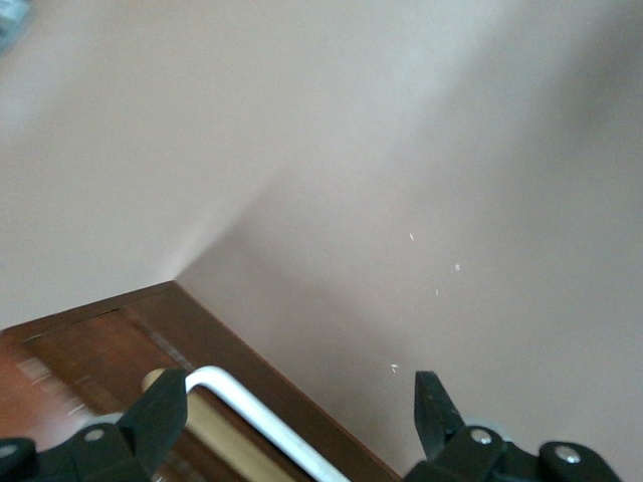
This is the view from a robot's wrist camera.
<question>What distance separates pixel (351, 446) from the camera (centimeters)?</question>
<answer>38.1cm.</answer>
<question>What distance separates pixel (143, 46) from the camera (centimeters)?</question>
<answer>40.0cm.</answer>
<question>Estimate how far from the lens pixel (127, 217) is. Report lengths in centimeters.</question>
<answer>41.5cm.</answer>
